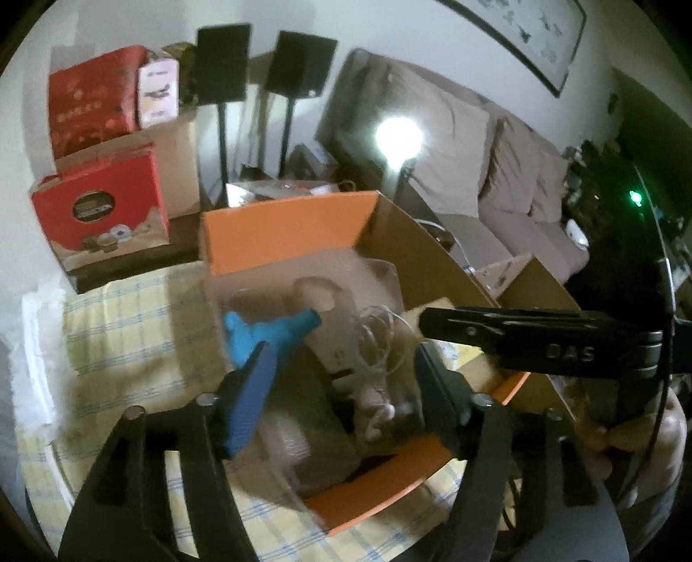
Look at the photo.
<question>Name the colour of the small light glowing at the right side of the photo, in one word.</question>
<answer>Green</answer>
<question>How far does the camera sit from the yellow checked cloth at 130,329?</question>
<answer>23.0 centimeters</answer>
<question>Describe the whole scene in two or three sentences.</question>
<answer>A gripper with dark fingers reaches towards an open box with orange flaps, which holds a blue object, a white cable and clear plastic packaging. Red boxes and two dark speaker-like panels on stands are behind it, along with a glowing lamp and a sofa with cushions. A hand holds a black device at the right.</answer>
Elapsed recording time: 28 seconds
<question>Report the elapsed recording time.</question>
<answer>28 seconds</answer>
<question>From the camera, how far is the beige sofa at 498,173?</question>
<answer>109.7 centimeters</answer>
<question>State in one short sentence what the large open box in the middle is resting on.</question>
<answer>The open box is resting on a checked cloth.</answer>
